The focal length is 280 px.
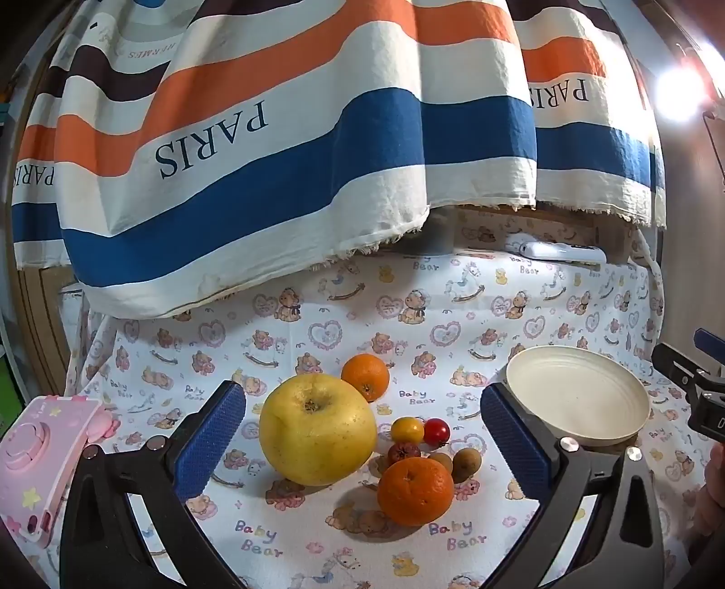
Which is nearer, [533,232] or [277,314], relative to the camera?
[277,314]

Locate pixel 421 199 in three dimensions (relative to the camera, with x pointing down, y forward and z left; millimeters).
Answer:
(-78, 198, -46)

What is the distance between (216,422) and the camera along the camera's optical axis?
0.259 ft

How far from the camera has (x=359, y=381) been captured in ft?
0.886

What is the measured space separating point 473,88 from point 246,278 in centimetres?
28.5

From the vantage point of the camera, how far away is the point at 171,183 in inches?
8.27

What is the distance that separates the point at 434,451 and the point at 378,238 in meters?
0.182

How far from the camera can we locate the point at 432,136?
0.222 metres

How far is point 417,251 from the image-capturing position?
31.1 cm

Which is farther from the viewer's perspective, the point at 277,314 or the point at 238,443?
the point at 277,314

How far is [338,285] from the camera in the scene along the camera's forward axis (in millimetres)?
286

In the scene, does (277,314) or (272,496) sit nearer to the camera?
(272,496)

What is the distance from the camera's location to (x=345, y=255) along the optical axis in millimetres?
200

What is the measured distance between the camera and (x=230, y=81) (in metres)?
0.191

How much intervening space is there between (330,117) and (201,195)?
0.454 ft

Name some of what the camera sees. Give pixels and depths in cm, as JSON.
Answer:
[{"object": "yellow tomato", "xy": [407, 429], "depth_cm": 21.2}, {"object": "big yellow apple", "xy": [317, 431], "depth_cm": 15.8}, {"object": "red tomato", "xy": [436, 431], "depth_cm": 21.5}]

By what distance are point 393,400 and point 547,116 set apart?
17.25 inches

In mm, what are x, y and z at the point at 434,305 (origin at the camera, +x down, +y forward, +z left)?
(3, 292, -80)
